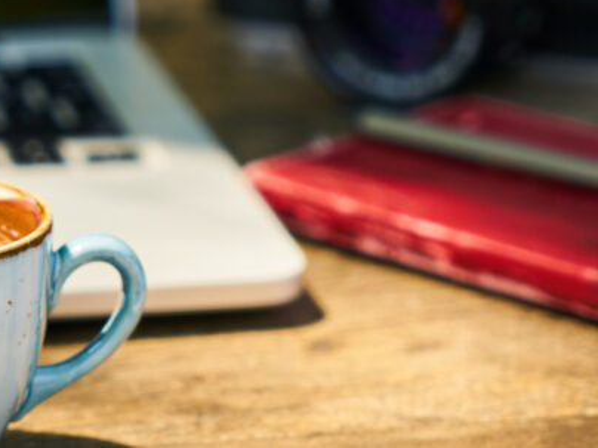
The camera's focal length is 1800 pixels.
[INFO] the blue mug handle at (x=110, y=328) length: 4 centimetres
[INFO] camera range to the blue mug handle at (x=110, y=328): 35 centimetres
